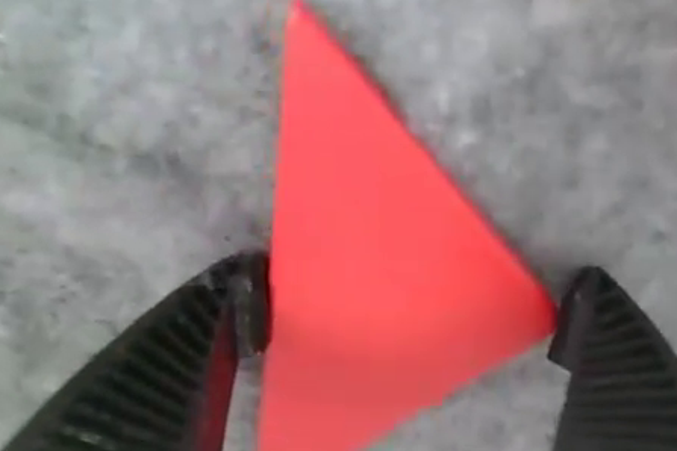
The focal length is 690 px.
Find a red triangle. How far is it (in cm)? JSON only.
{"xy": [400, 292], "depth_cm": 12.9}
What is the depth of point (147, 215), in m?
0.124
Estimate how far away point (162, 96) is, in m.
0.113
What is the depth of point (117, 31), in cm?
10.8
